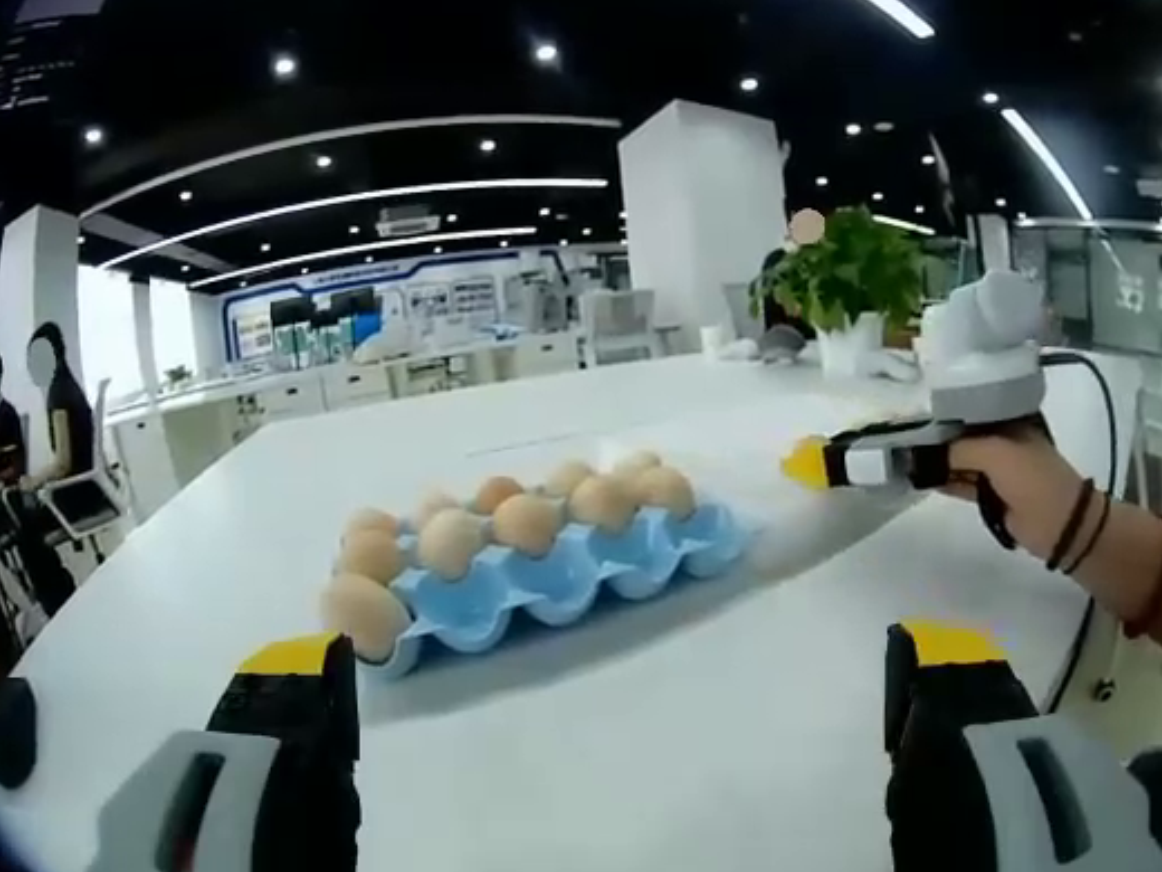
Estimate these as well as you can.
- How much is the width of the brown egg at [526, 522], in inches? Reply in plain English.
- Width-wise, the brown egg at [526, 522] comes in at 1.4 inches.
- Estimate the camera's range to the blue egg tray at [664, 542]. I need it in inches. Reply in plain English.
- The camera sees the blue egg tray at [664, 542] at a depth of 10.3 inches.
